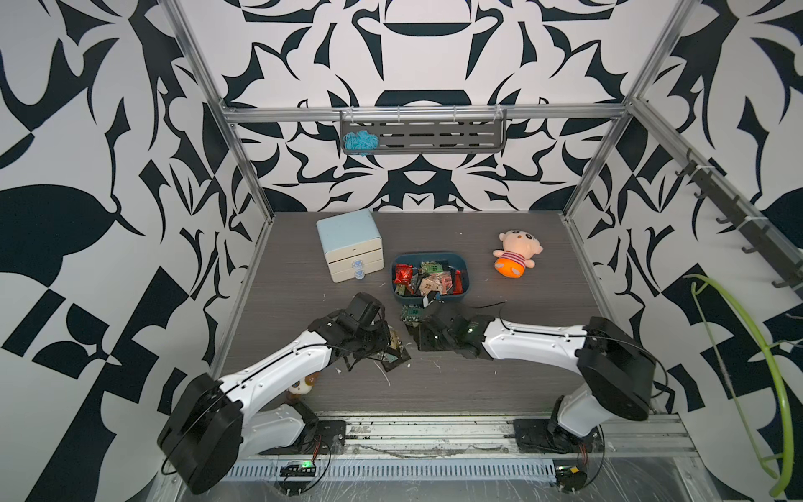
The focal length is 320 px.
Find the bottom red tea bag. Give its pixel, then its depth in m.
(458, 290), 0.997 m
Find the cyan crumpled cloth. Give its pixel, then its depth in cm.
(360, 142), 92.1 cm
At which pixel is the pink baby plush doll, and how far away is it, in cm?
(520, 247), 102.5 cm
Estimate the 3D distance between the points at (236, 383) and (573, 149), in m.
1.129
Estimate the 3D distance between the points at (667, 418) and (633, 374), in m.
0.542
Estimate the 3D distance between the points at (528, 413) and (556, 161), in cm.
79.9
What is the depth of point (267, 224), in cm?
126.2
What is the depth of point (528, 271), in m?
1.006
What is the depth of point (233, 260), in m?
1.033
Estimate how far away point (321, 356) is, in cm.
55.7
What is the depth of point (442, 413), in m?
0.804
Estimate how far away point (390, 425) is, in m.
0.781
